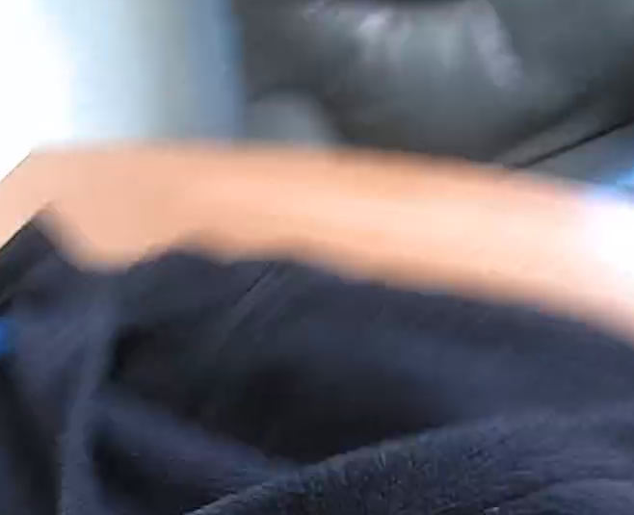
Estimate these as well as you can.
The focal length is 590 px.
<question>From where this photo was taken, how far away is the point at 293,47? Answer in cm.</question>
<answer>Its depth is about 73 centimetres.</answer>
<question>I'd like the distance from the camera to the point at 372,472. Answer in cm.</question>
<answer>The depth is 12 centimetres.</answer>
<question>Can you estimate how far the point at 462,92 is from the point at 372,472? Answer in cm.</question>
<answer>It comes to 66 centimetres.</answer>
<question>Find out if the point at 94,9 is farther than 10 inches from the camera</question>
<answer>Yep.</answer>
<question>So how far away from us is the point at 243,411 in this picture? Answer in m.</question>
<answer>0.19 metres.</answer>
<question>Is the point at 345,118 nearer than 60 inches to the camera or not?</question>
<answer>Yep.</answer>
